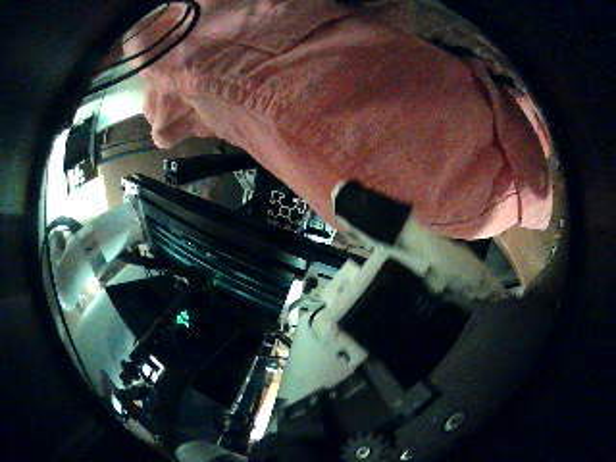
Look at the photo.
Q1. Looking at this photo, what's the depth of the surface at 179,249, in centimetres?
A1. Approximately 21.2 cm.

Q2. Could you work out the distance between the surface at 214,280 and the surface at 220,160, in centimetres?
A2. Roughly 26.3 cm.

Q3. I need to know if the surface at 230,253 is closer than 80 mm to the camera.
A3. no

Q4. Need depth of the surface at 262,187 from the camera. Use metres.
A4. Its depth is about 0.529 m.

